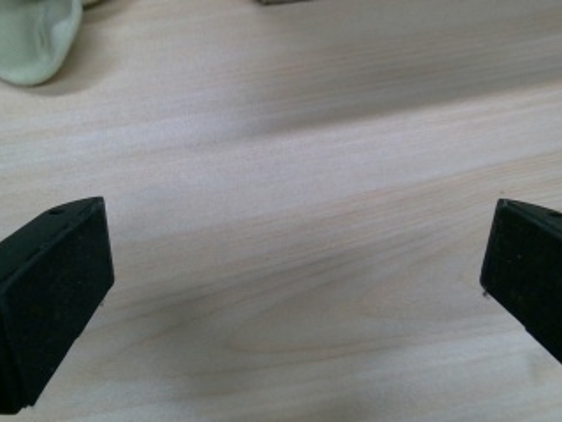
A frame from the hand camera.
### Tell me the distance from the viewpoint to the point at x=250, y=322. (Unit: mm) Just the number.
118

### Estimate how far from the lens the point at x=227, y=37 is. (Unit: mm) Just the number.
141

### More than 80 millimeters between the camera and the point at x=410, y=94?
Yes

### Distance of the point at x=150, y=220 from the lens in mm? Just the number.
122

### Let me know the depth of the point at x=78, y=102. (Unit: mm) Just the number.
129

### What's the range from the camera to the point at x=411, y=370 in mm? Just the number.
120

### Where along the depth axis is the point at x=462, y=268, counting from the camera in mm? Just the number.
129

